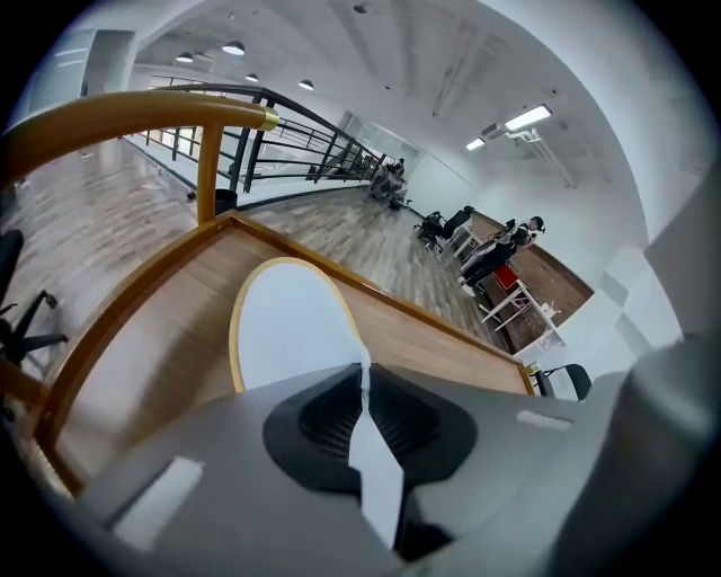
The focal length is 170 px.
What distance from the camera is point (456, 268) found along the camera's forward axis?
3.309 m

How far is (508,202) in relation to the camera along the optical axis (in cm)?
316.4

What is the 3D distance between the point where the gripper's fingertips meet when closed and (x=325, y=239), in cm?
157.7

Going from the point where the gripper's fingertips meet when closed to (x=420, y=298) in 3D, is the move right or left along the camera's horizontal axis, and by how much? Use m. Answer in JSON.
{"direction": "right", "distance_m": 0.588}

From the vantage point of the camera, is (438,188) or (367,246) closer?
(367,246)

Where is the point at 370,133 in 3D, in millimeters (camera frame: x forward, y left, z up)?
(5012, -275, 5444)

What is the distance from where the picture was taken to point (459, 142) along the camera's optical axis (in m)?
4.007

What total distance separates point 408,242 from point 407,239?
0.516 feet

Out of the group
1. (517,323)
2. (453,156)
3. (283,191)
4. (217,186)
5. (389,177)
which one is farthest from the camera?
(453,156)

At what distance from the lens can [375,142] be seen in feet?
16.721

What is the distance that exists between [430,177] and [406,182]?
5.330 feet

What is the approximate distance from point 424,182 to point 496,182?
2.293 meters

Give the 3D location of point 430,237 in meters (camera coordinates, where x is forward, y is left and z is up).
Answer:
(3.635, -1.551, 1.033)

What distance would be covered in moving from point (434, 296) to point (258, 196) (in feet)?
7.042

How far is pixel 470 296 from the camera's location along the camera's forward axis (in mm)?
2537

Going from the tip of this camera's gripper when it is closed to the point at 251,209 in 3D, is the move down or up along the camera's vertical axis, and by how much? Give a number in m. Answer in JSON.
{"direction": "up", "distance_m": 0.743}

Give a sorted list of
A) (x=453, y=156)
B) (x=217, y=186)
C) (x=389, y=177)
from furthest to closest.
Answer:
1. (x=453, y=156)
2. (x=389, y=177)
3. (x=217, y=186)

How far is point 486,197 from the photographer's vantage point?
161.18 inches

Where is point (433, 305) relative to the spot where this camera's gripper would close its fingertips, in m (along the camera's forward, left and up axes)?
(1.595, -0.737, -0.193)

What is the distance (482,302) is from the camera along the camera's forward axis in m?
2.702

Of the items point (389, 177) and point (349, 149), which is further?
point (349, 149)

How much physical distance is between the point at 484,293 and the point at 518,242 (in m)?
1.411

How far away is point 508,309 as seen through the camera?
7.265 feet

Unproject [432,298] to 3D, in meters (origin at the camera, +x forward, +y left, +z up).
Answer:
(1.811, -0.775, -0.172)

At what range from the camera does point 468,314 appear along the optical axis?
201.6cm

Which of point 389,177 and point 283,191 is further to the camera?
point 389,177

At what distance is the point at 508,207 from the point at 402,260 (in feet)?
11.434
